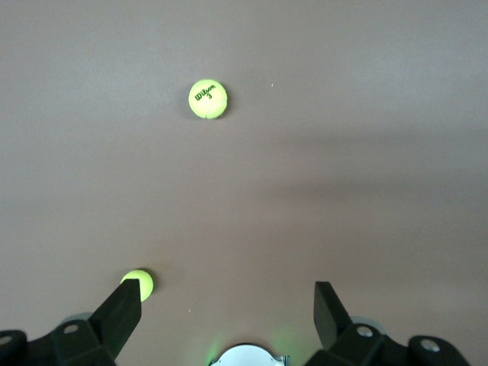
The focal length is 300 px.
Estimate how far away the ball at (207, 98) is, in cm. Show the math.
Real span ≈ 6.6 cm
Opposite edges: (207, 79), (207, 118)
Span in the image = 118 − 79 = 39 px
Depth = focal length × real span ÷ span in the image = 300 × 6.6 ÷ 39 = 50.8 cm
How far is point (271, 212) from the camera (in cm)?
62.6
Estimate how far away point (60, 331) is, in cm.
10.4
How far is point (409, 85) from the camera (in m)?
0.565
